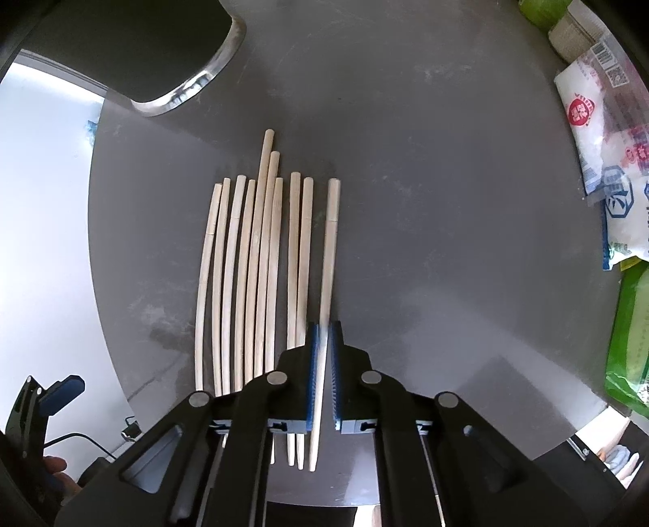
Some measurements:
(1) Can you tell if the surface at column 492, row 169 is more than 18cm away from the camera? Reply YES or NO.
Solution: NO
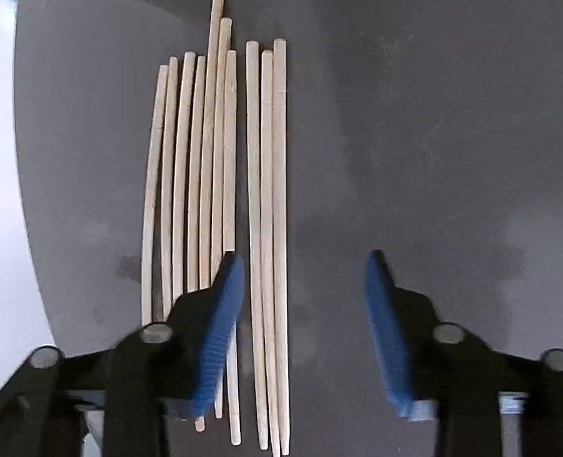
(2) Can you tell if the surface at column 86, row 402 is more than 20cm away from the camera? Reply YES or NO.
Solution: NO
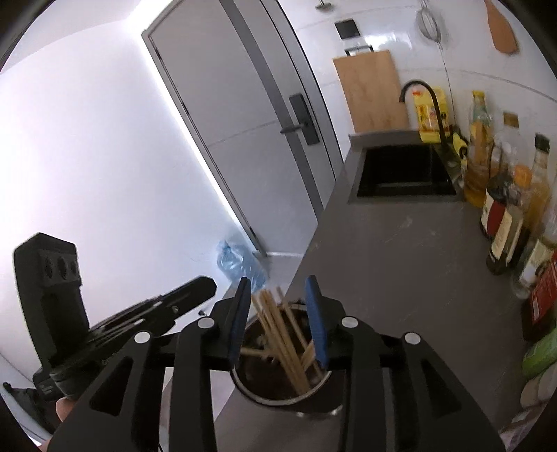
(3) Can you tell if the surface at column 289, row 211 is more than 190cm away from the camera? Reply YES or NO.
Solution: NO
